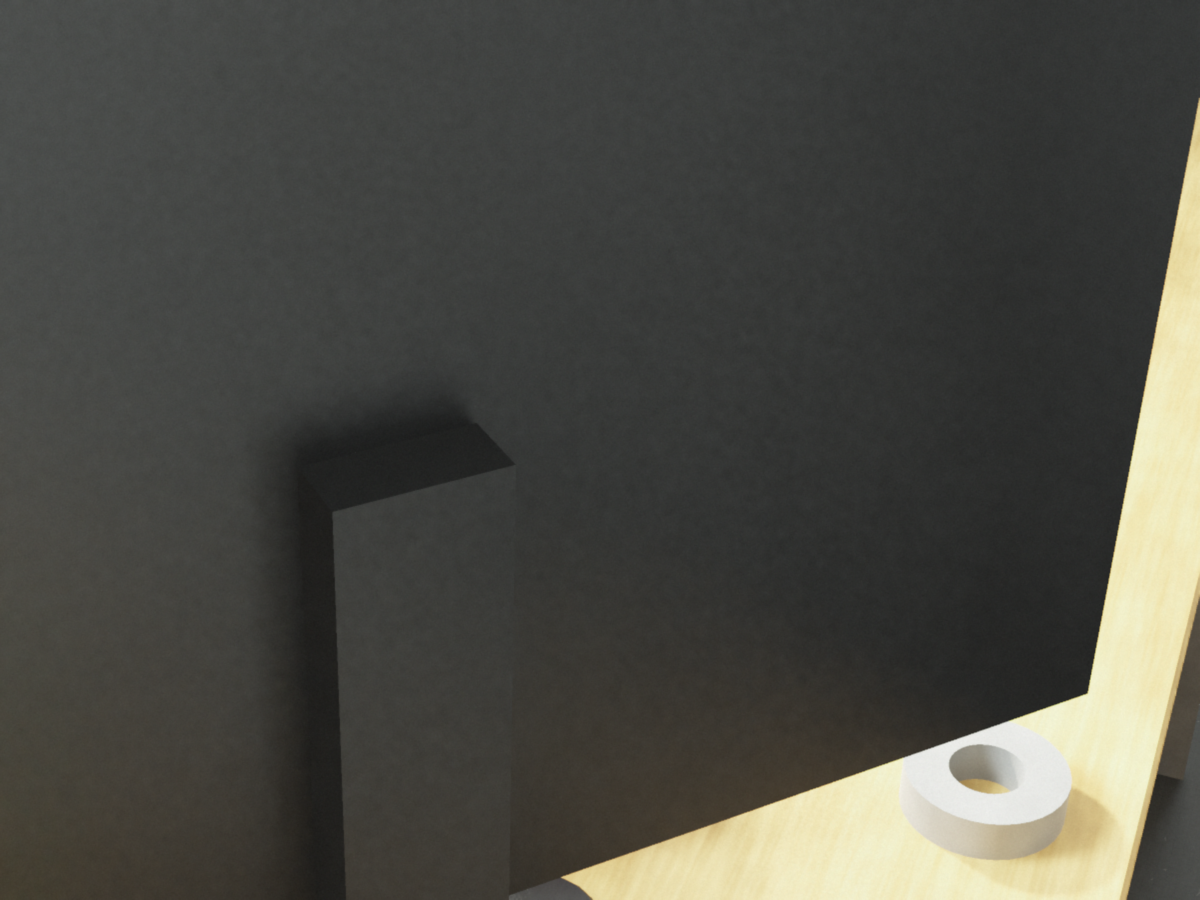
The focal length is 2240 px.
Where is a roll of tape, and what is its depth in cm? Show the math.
Position in the image: (984, 814)
Opposite edges: (912, 825), (1069, 770)
Apparent size = √((1069 - 912)² + (825 - 770)²) = 166 px
Physical size ≈ 7.0 cm
Depth = focal length · physical size / apparent size = 2240 · 7.0 / 166 = 94.5 cm
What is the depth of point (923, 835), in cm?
91.4
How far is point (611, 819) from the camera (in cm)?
75.3
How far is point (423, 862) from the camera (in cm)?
68.0
